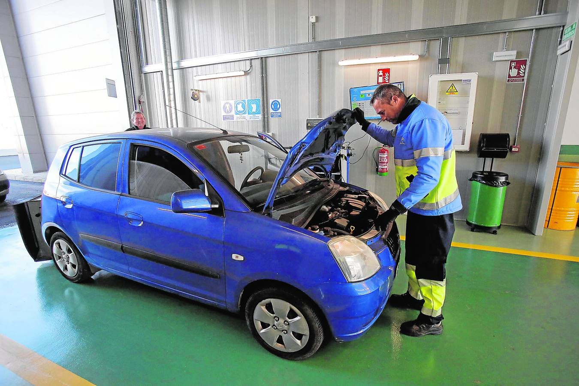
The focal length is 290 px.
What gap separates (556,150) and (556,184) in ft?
2.35

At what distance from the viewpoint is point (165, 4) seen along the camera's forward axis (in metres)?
5.89

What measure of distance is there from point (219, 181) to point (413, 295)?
1.91 m

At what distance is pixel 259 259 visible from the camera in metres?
1.83

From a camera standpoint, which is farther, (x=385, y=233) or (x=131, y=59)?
(x=131, y=59)

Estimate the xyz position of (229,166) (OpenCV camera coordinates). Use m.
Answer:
(-0.46, -0.20, 2.22)

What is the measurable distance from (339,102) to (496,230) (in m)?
3.11

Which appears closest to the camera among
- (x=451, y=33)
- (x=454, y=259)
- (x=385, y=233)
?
(x=385, y=233)

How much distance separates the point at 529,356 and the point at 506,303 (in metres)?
0.67

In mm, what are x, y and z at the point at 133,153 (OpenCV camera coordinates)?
(-1258, -317, 2355)

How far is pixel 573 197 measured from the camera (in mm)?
4145

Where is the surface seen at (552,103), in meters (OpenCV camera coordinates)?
(3.51, -1.19, 3.89)

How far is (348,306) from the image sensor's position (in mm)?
1699

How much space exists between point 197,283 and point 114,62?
685cm

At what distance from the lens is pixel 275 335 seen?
196 cm

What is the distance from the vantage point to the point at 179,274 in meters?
2.19

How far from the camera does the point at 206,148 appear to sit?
222 centimetres

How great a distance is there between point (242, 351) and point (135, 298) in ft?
4.21

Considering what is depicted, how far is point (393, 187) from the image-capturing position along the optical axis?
5.06 m

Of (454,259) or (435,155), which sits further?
(454,259)

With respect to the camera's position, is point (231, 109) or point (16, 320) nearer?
point (16, 320)

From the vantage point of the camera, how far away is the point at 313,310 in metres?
1.80

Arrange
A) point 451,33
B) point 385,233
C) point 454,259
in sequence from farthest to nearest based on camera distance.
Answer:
point 451,33 → point 454,259 → point 385,233
